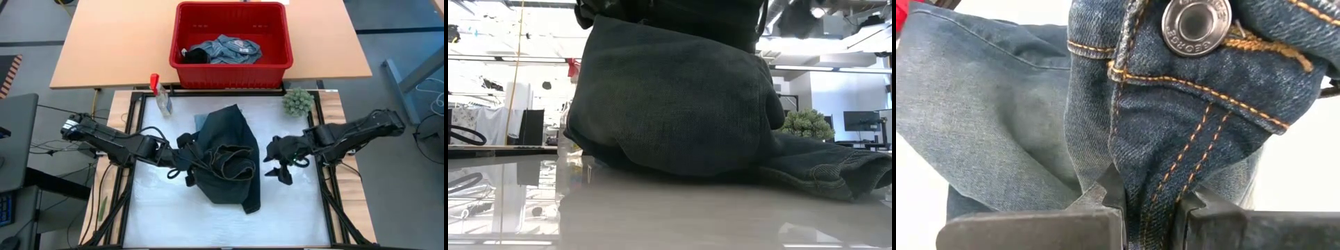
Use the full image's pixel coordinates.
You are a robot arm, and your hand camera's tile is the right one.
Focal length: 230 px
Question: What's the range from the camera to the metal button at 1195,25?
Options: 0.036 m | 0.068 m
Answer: 0.068 m

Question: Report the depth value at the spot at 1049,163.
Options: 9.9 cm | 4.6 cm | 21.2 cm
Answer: 21.2 cm

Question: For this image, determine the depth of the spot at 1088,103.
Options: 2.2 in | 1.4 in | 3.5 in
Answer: 3.5 in

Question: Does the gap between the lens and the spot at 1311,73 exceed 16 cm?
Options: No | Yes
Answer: No

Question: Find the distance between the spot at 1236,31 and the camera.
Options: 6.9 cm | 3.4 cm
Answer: 6.9 cm

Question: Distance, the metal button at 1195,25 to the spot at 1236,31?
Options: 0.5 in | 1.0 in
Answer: 0.5 in

